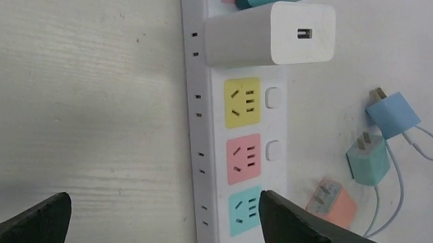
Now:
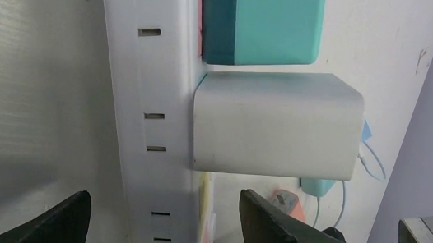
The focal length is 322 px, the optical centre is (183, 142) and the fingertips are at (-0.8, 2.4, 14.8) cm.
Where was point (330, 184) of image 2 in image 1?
[383, 172]
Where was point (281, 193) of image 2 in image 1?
[325, 184]
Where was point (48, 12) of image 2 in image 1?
[113, 55]
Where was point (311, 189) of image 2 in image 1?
[365, 180]
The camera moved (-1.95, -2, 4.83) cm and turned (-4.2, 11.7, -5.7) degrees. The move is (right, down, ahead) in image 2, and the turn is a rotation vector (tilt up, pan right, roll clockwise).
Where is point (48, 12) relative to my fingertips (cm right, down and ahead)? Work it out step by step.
In image 1: (113, 55)
Lens distortion: small
Corrected for the turn = (113, 55) rotated by (4.2, -11.7, 5.7) degrees = (49, 12)
Shift in x = 49 - 48 = 1 px, too small to triangulate
Depth ≈ 13.8 cm
Right of the camera = (x - centre x) * depth / focal length = (48 - 183) * 13.8 / 322 = -5.8 cm
Down from the camera = (y - centre y) * depth / focal length = (12 - 142) * 13.8 / 322 = -5.6 cm
From the fingertips = (right, down, depth) - fingertips = (-5.8, -5.6, 13.8) - (-0.8, 2.4, 14.8) = (-5.0, -8.0, -1.0) cm
Is that point where the fingertips would close? no
